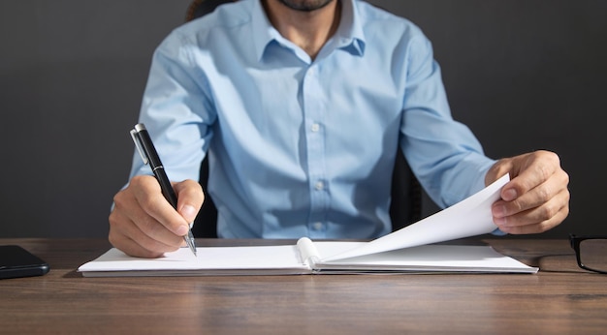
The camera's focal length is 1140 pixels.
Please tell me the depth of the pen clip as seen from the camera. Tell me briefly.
Somewhere near 1.08 metres.
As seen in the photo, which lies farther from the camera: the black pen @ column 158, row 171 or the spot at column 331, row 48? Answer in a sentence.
It would be the spot at column 331, row 48.
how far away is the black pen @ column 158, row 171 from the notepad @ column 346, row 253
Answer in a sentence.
It comes to 0.19 metres.
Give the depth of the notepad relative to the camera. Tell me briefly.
1.02 metres from the camera.
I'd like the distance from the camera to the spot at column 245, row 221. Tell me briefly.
Close to 1.47 metres.
